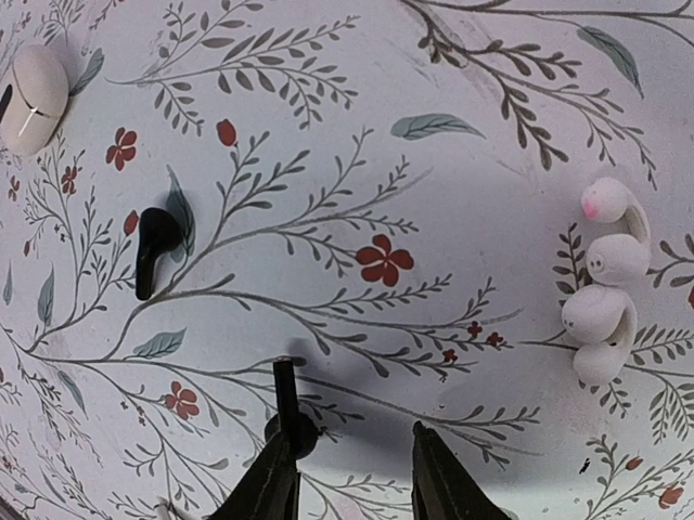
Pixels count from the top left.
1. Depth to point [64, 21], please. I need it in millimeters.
125
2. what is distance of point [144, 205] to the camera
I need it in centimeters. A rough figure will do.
12
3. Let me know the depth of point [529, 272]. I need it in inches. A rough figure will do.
4
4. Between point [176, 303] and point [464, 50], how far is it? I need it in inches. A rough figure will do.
5
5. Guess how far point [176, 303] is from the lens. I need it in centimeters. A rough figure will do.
11
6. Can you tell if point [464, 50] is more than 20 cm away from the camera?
No.
